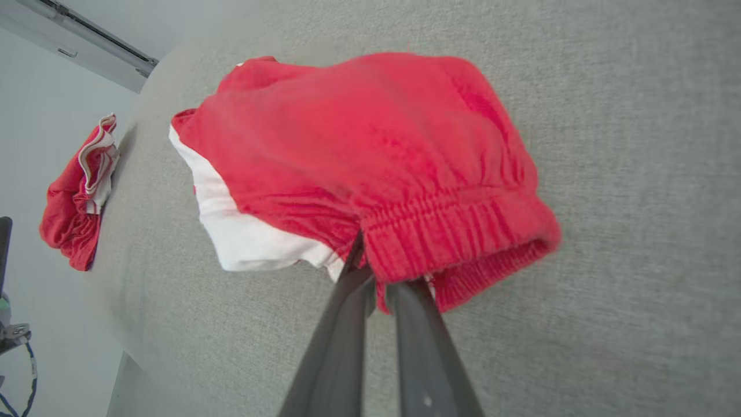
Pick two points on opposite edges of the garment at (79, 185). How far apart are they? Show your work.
Physical size ≈ 21.5 cm
Endpoints: (62, 254), (95, 127)
Size in pixels = √((95 - 62)² + (254 - 127)²) = 131 px
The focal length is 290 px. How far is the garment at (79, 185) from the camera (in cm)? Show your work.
Depth = focal length · physical size / size in pixels = 290 · 21.5 / 131 = 47.6 cm
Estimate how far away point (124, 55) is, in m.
0.99
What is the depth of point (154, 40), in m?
0.92
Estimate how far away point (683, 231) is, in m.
0.11
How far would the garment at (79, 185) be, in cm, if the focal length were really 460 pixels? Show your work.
Depth = focal length · physical size / size in pixels = 460 · 21.5 / 131 = 75.5 cm
